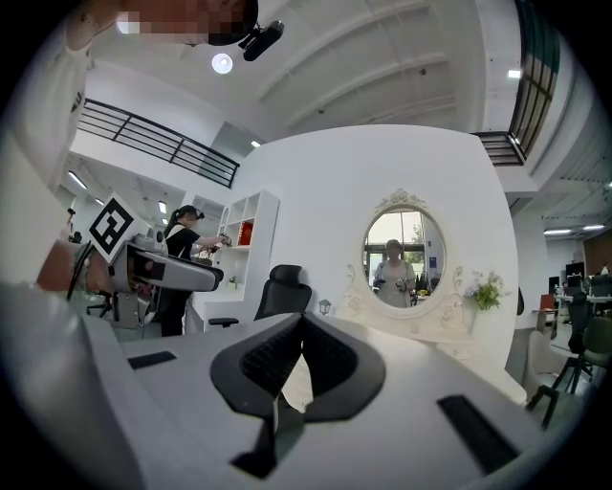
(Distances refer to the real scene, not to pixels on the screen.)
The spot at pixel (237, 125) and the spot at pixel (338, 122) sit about 3.47 metres from each other.
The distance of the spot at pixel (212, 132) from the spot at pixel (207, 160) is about 1.23 metres.
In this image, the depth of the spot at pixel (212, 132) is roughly 3.33 metres.
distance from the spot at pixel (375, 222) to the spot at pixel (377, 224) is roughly 0.02 metres
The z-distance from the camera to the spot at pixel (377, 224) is 0.85 metres.
